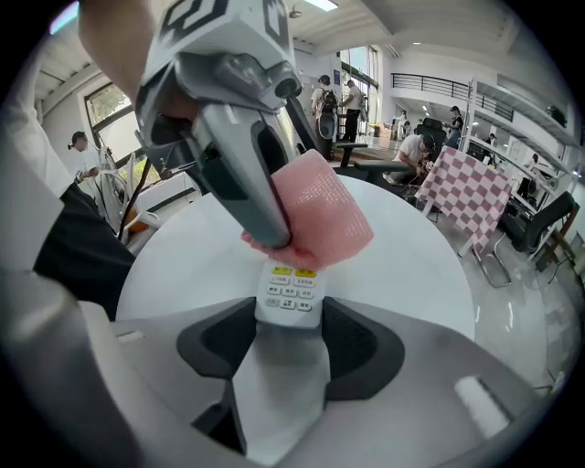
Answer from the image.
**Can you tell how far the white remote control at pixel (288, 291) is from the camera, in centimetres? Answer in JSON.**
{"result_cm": 7.6}

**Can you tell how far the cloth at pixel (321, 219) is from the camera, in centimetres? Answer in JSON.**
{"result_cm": 10.2}

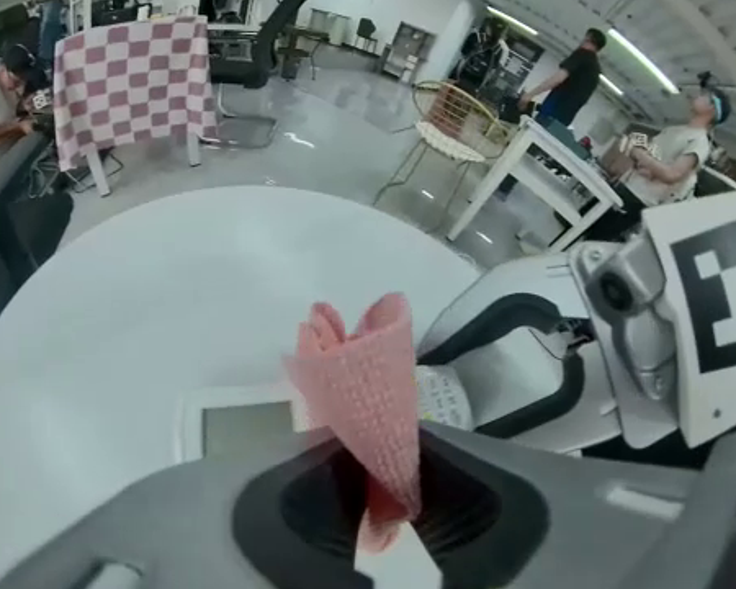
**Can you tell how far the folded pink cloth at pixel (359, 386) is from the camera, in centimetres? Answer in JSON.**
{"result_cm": 6.8}

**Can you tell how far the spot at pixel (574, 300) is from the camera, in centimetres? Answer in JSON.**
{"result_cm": 10.1}

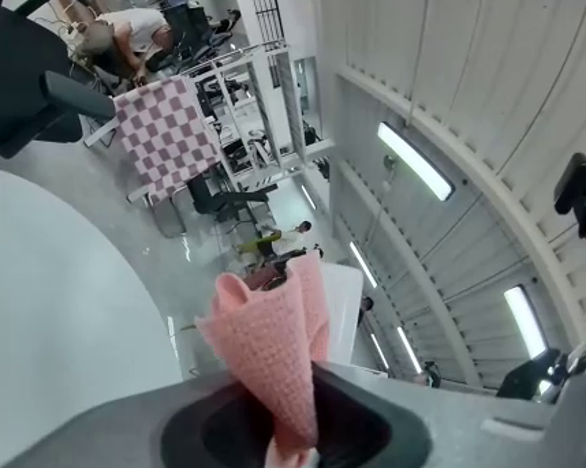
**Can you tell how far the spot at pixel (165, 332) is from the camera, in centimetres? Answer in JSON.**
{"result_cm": 31.9}

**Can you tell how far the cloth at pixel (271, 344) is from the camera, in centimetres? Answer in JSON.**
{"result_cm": 6.4}

